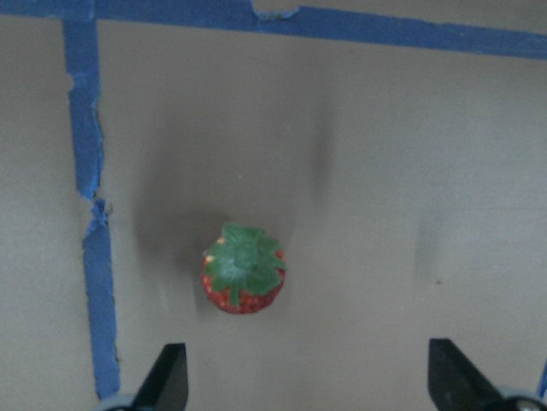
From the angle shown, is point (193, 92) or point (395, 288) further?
point (395, 288)

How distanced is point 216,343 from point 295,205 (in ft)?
0.225

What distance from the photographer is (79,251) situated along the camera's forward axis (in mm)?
143

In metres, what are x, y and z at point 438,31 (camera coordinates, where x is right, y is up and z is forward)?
(0.062, 0.067, 0.151)

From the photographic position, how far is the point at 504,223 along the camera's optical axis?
0.190 metres

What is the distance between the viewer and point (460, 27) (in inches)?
6.02

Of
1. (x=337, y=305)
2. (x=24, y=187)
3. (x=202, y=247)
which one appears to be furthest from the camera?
(x=337, y=305)

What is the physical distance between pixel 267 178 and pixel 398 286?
84 mm

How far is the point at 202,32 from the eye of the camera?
0.430 ft

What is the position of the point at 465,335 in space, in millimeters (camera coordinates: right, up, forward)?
(100, -67, 207)

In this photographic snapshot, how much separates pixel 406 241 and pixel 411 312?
3.9 cm

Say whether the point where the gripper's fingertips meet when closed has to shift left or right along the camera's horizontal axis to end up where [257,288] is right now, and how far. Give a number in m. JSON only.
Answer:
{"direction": "left", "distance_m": 0.018}

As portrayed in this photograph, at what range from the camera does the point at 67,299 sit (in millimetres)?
148

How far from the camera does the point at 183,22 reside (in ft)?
0.422

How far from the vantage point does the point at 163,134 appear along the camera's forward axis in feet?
0.453

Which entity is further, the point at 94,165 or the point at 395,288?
the point at 395,288

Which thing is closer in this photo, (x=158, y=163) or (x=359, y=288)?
(x=158, y=163)

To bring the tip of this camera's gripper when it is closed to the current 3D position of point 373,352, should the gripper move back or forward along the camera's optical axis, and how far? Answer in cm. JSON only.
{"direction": "forward", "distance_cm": 3.4}

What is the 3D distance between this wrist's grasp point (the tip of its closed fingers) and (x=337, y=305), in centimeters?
2.9

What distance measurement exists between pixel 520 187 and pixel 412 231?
5.8 centimetres

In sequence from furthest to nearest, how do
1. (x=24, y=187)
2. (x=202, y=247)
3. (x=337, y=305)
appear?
(x=337, y=305), (x=202, y=247), (x=24, y=187)

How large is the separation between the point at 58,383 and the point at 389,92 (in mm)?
174

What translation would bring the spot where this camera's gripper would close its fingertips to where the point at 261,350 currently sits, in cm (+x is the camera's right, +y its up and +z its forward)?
(-1.8, -0.6, 1.7)

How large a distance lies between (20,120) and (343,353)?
0.163 meters

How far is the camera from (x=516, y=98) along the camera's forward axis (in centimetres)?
16.9

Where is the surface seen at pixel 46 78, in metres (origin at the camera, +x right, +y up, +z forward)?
(-0.071, 0.040, 0.124)

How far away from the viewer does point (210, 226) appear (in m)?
0.153
